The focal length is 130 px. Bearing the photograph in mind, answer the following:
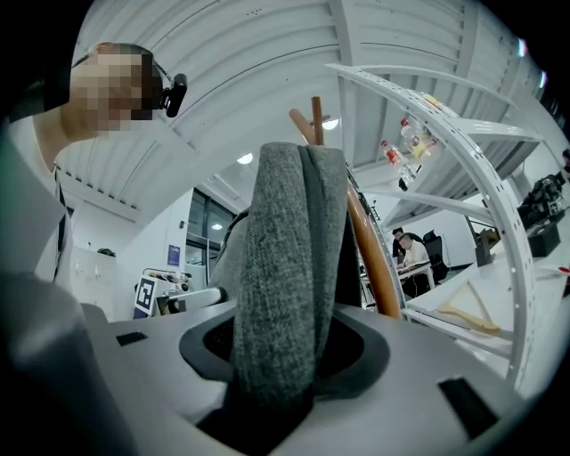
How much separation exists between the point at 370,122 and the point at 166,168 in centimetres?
200.1

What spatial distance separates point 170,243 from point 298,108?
3.278 m

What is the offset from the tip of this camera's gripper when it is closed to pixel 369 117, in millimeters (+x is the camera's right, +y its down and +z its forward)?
(378, -553, 336)

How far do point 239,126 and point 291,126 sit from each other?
1.694ft

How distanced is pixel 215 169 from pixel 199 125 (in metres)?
0.508

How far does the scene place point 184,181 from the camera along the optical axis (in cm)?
140.8

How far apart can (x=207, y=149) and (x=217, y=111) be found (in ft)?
1.368

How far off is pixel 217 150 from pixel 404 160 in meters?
1.534

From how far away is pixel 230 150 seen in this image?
1.218 metres

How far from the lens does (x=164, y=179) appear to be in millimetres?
1328

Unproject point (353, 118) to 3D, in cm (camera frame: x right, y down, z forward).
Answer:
(28.5, -47.2, 44.3)

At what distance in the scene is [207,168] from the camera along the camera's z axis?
1331 mm

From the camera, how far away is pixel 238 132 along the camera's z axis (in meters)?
1.140

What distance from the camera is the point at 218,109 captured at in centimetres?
93.4

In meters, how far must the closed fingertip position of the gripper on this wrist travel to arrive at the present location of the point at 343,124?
0.719

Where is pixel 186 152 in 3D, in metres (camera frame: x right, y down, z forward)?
(-1.099, -0.842, 1.175)

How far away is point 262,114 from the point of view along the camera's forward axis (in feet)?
3.451

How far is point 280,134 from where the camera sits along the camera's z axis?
1159mm

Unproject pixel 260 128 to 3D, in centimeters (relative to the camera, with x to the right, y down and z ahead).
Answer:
(-24.5, -96.0, 110.8)

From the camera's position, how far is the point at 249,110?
39.78 inches
